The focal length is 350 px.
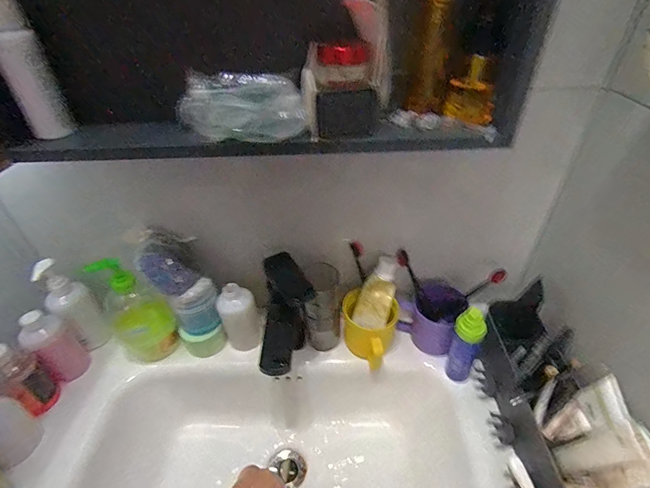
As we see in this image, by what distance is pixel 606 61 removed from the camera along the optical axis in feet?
1.298

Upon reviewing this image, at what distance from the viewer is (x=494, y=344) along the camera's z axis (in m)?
0.537

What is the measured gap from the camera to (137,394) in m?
0.574

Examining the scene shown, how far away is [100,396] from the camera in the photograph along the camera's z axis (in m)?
0.557

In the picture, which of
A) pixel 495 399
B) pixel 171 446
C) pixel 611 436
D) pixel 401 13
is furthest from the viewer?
pixel 171 446

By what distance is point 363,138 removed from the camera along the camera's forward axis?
36.3 cm

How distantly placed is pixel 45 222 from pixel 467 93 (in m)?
0.540

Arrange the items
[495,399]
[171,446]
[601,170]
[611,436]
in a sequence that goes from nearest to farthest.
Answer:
[611,436] < [601,170] < [495,399] < [171,446]

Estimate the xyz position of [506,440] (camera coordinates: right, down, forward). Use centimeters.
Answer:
(24.4, 26.4, 47.3)

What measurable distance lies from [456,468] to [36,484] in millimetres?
588

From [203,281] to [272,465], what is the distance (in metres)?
0.326

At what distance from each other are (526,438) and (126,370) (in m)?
0.604

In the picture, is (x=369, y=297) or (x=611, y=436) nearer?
(x=611, y=436)

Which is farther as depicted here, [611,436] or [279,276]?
[279,276]

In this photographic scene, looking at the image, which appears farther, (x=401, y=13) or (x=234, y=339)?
(x=234, y=339)

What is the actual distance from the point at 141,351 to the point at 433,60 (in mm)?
590

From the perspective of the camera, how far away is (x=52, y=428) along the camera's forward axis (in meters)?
0.525

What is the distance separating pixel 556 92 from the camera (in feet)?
1.449

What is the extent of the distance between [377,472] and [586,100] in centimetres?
58.0

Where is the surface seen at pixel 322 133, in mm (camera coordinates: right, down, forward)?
(-2, -112, 358)

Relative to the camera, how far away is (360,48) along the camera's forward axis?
33.1 centimetres

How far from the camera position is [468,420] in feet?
1.685

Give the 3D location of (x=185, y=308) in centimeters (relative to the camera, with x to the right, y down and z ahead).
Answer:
(-20.7, 9.6, 52.5)
